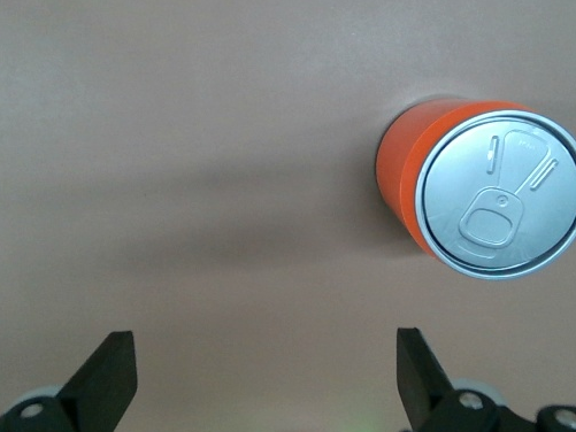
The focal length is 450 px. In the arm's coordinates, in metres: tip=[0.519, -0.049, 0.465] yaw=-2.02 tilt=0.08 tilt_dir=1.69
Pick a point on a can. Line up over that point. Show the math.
Can: pixel (485, 180)
Where the gripper would land: (307, 163)
Offset right in the picture ≈ 0.179 m
Offset up in the picture ≈ 0.009 m, after correcting for the viewing angle (in raw pixels, the point is below the landing spot)
Picture right, in the arm's axes = (cos(yaw), sin(yaw)) = (cos(-2.02), sin(-2.02)) = (-0.434, -0.901)
Picture up, in the arm's axes = (-sin(yaw), cos(yaw)) = (0.901, -0.434)
Move = offset right · picture right + offset up · picture up = 0.179 · (-0.434, -0.901) + 0.009 · (0.901, -0.434) = (-0.070, -0.165) m
Target = tip + move = (0.519, -0.049) + (-0.070, -0.165) = (0.449, -0.214) m
Length of the move = √((-0.070)² + (-0.165)²) = 0.179 m
Lined up before moving (within 0.02 m)? 0.179 ≥ 0.02, so no
